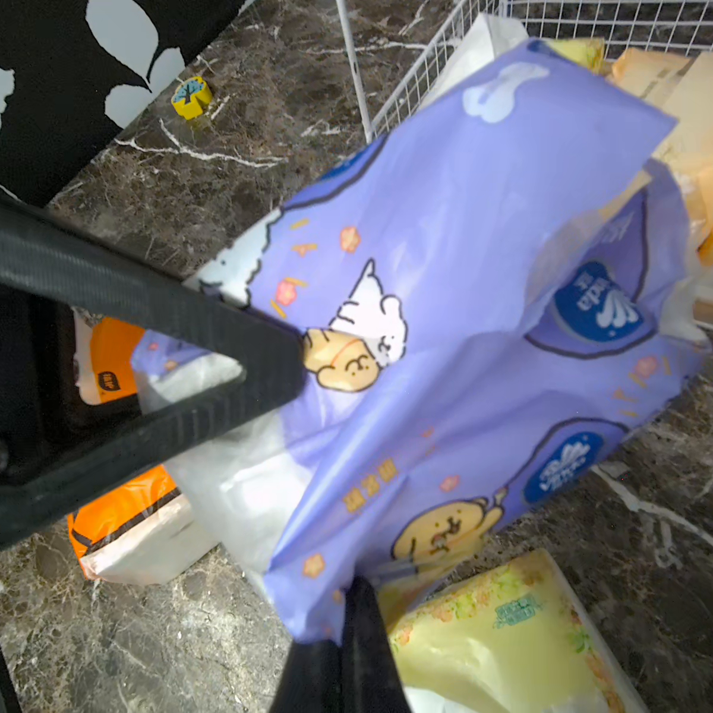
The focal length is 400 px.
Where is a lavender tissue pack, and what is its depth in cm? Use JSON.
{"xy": [488, 303], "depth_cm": 8.2}
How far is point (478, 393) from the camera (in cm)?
9.0
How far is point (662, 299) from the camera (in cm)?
10.4
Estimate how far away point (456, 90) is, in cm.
8.6
